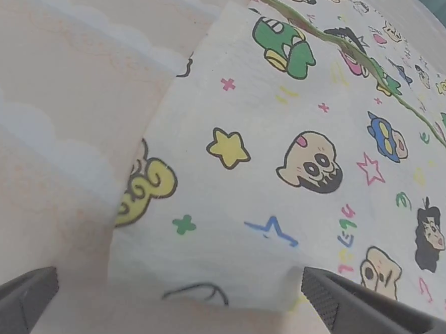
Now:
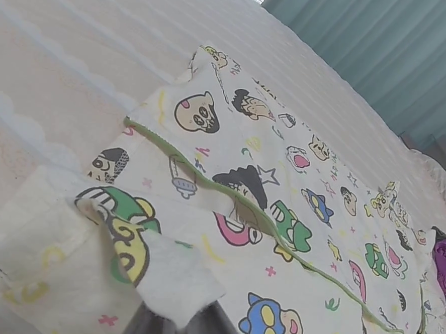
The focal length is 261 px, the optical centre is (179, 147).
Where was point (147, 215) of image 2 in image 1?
[300, 37]
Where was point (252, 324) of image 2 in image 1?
[375, 131]
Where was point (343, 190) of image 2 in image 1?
[417, 67]
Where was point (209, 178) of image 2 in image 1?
[321, 31]
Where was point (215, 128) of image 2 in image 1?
[313, 1]
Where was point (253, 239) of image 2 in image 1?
[363, 73]
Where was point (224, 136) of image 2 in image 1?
[320, 8]
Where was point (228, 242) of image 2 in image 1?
[349, 69]
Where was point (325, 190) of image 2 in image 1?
[402, 63]
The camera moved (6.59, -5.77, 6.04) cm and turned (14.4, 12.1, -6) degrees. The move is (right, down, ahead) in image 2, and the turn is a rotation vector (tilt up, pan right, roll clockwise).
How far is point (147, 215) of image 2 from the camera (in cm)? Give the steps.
Match in image 1: (300, 37)
Lens distortion: too large to triangulate
Depth ≈ 12.5 cm
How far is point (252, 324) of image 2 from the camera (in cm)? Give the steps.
Match in image 1: (375, 131)
Lens distortion: too large to triangulate
Depth ≈ 13.4 cm
